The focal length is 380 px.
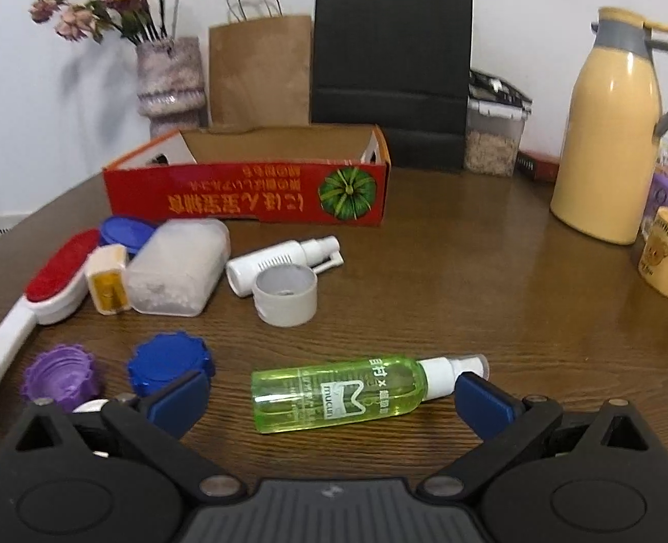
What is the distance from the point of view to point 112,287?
25.8cm

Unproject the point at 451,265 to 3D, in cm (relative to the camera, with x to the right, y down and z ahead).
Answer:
(11.1, -0.6, 34.5)

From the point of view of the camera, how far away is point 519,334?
0.261 meters

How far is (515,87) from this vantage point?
63.0 cm

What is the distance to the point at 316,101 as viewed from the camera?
1.943 ft

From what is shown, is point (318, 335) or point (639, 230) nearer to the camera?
point (318, 335)

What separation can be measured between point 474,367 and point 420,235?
0.709 feet

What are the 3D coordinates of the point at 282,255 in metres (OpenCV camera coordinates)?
(-0.041, -0.013, 0.298)

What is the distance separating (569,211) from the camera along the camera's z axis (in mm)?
440

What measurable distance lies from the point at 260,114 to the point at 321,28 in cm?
19.6

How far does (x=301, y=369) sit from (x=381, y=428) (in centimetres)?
5.5

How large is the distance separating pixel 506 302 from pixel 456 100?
0.406m

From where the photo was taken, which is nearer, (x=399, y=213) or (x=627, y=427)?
(x=627, y=427)

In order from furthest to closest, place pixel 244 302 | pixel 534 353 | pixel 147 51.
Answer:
pixel 147 51 → pixel 244 302 → pixel 534 353

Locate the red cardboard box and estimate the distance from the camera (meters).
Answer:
(250, 202), 0.401 meters

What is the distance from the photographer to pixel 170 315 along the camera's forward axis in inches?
10.64

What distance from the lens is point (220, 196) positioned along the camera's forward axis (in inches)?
15.64

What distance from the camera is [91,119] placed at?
750mm

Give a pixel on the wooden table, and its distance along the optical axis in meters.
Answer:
[460,284], 0.318 meters
